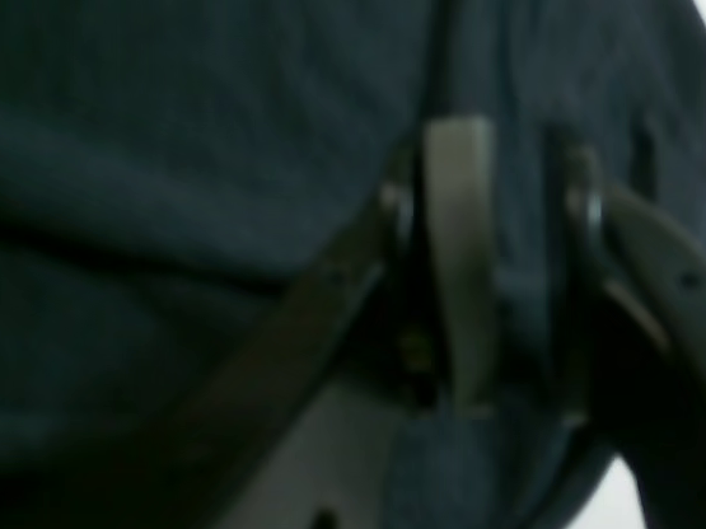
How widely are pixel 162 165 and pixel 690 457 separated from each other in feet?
0.448

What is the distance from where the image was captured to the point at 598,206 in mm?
87

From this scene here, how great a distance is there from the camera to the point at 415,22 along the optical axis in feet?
0.582

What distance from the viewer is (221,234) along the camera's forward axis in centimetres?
16.6

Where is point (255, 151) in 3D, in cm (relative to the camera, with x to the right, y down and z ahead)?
(-2.2, -2.7, 17.2)

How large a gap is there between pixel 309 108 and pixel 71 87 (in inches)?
2.09

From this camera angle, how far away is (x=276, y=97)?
17.5 centimetres

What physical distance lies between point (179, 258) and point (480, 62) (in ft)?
0.278

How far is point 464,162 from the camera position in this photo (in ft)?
0.319

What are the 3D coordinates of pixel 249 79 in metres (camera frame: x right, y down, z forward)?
(-0.024, -0.045, 0.176)

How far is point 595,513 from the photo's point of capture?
148 mm

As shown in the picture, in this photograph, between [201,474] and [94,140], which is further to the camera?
[94,140]

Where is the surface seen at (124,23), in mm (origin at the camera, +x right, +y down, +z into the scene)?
(-53, -58, 180)

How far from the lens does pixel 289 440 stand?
0.065 m

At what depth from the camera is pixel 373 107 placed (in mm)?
173

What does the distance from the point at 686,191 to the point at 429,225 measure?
101 mm

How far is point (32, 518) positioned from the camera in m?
0.058

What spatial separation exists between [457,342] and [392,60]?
0.100 meters

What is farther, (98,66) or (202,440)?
(98,66)
